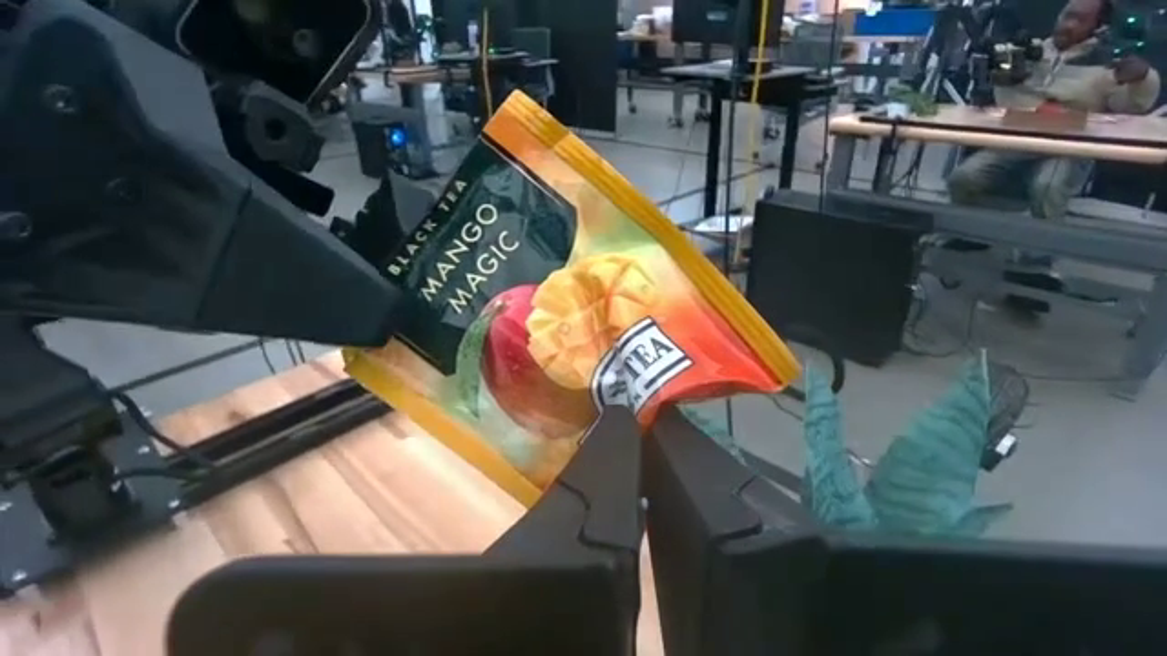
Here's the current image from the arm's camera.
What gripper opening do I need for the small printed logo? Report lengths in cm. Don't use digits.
one centimetre

